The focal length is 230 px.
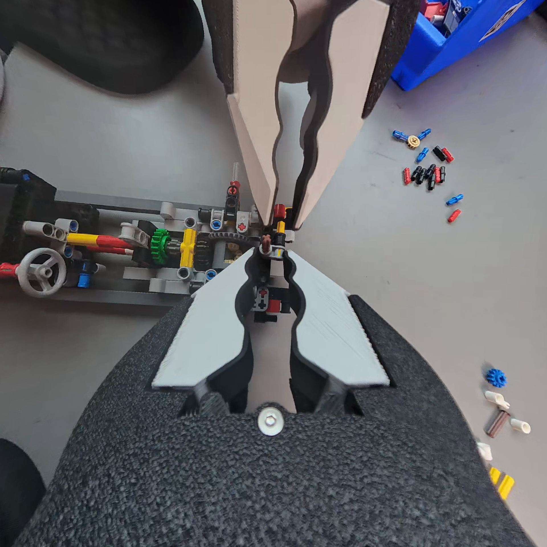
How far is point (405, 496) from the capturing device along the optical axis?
4.1cm

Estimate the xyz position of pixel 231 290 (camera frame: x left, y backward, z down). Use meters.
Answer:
(0.018, -0.098, 0.007)

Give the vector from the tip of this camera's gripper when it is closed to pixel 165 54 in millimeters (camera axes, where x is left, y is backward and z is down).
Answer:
(91, -40, -169)

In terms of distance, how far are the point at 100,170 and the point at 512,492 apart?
15.57 inches

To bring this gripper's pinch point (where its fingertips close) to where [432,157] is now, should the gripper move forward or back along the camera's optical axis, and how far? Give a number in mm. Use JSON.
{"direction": "forward", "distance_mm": 79}

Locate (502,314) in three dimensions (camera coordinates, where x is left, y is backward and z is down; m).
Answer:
(-0.203, -0.204, 0.037)

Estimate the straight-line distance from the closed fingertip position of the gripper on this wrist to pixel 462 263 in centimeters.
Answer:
18.1

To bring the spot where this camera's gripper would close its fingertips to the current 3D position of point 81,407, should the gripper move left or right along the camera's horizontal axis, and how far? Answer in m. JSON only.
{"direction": "left", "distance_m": 0.120}

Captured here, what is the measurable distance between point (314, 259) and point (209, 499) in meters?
0.16

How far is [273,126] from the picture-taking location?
0.359 feet

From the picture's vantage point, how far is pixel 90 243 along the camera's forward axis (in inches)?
5.36

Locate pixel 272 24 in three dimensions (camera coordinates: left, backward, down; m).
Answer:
(0.001, -0.093, -0.101)

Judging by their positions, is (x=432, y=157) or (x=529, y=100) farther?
(x=529, y=100)

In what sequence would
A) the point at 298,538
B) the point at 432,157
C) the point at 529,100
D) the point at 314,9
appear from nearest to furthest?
1. the point at 298,538
2. the point at 314,9
3. the point at 432,157
4. the point at 529,100

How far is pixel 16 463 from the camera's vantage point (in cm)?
12.7

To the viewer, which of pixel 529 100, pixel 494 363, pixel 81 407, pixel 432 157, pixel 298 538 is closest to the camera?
pixel 298 538

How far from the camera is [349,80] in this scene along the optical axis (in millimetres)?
106

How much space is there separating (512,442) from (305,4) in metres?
0.32

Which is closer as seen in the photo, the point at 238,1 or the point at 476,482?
the point at 476,482

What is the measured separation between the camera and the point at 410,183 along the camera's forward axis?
0.22 m

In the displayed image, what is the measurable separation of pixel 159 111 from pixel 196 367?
0.22 meters

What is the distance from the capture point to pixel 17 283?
15.2 cm

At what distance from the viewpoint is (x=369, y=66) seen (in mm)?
105

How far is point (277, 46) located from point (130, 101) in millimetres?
164

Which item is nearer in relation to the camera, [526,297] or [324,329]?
[324,329]

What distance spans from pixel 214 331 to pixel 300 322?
1.20 inches

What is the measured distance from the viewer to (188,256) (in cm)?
13.9
